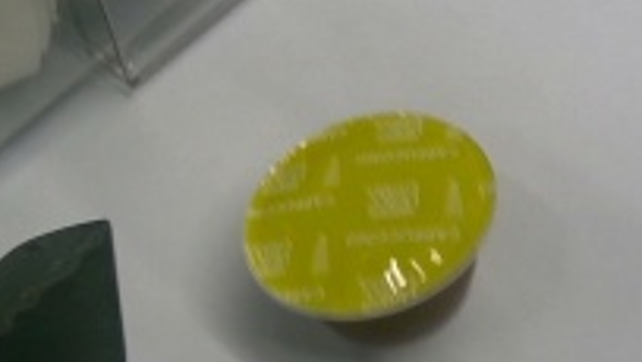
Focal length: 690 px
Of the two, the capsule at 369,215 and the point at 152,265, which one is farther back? the point at 152,265
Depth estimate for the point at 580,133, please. 19.3 cm
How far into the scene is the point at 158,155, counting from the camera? 18.4 cm
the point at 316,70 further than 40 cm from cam nope
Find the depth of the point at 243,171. 18.3 cm
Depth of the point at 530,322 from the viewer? 16.6 cm
